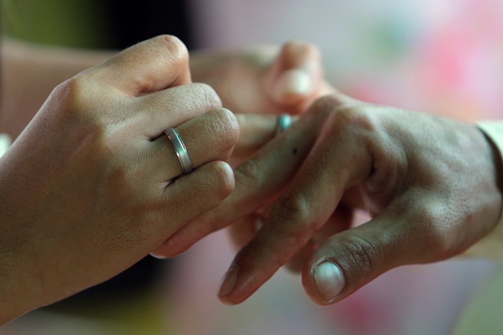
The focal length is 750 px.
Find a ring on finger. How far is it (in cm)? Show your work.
Pixel: (179, 150)
Edge pixels: (170, 128), (190, 173)
Apparent span = √((190 - 170)² + (173 - 128)²) = 49 px
Actual span ≈ 1.8 cm
Distance = focal length · actual span / apparent span = 750 · 1.8 / 49 = 27.6 cm
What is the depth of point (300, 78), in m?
0.404
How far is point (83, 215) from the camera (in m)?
0.272
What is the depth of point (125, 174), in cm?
26.9
